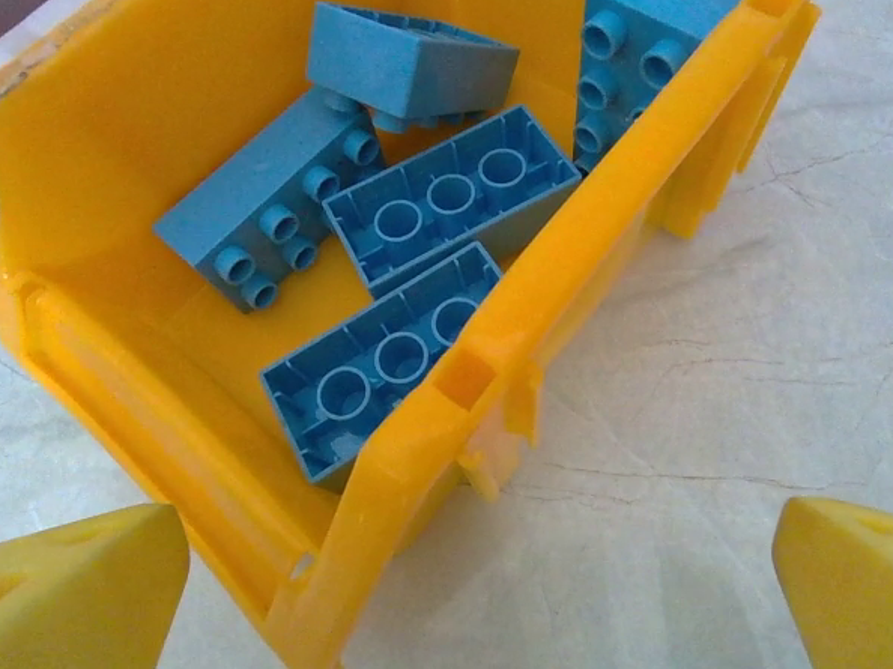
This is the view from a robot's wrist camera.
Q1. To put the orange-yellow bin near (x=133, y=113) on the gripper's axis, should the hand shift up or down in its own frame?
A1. up

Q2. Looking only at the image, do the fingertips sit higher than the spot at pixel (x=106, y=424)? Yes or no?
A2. no

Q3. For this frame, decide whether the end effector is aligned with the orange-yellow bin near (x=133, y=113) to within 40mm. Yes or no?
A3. no

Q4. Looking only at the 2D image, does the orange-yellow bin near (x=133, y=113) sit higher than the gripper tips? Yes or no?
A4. yes

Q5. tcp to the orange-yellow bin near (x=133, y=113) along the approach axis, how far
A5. 7.4cm

